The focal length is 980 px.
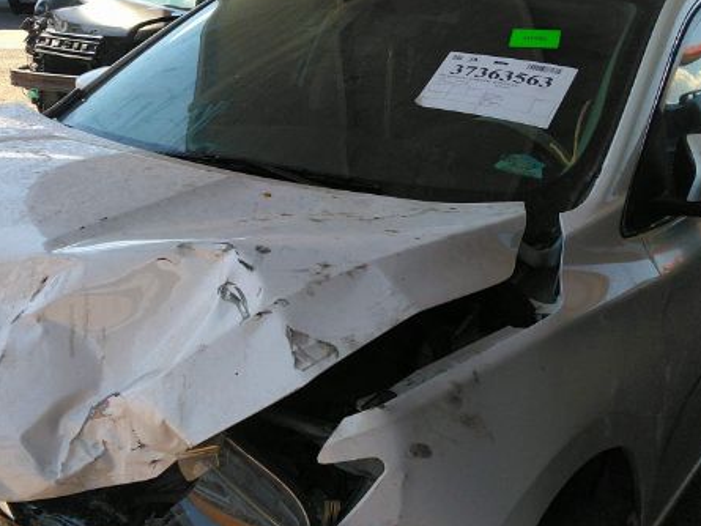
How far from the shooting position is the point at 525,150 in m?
2.46

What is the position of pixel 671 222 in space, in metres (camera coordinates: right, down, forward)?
(0.78, -0.10, 2.47)

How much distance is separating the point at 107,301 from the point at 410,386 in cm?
57

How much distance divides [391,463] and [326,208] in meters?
0.69

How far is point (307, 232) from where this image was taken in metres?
1.93

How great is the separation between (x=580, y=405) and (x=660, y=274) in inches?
20.4

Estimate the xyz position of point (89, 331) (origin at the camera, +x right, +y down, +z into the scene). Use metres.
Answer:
(-0.48, 0.13, 1.74)

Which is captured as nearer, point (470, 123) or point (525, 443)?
point (525, 443)

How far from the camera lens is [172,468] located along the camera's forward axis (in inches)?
68.7

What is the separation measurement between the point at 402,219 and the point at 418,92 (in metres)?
0.73

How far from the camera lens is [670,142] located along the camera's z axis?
2.52 meters

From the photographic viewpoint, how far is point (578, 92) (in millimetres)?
2528

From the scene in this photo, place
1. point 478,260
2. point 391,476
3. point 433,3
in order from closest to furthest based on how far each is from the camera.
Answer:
point 391,476 → point 478,260 → point 433,3

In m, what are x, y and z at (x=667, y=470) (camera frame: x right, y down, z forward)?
(0.78, 0.51, 2.51)

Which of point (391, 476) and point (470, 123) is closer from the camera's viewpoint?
point (391, 476)

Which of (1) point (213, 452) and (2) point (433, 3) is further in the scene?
(2) point (433, 3)

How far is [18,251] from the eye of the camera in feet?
6.16

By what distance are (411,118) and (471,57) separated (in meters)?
0.26

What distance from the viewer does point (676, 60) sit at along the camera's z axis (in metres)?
2.61

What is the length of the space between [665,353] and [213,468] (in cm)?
118

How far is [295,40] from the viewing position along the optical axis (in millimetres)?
3083

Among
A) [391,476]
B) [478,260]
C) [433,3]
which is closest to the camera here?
[391,476]

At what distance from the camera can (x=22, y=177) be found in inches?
88.8
